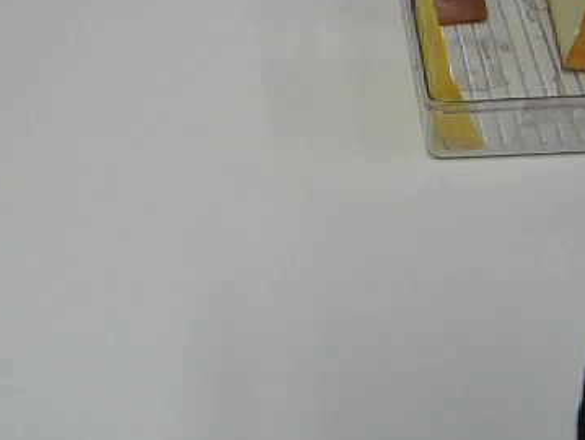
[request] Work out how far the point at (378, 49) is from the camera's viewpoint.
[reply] Roughly 52.8 cm from the viewpoint.
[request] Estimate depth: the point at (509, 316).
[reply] About 40.2 cm from the camera.
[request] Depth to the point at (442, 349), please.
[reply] Around 39.2 cm.
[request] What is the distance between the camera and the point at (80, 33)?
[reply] Its depth is about 54.4 cm.
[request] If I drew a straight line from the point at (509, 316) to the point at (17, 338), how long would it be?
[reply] Around 24.3 cm.
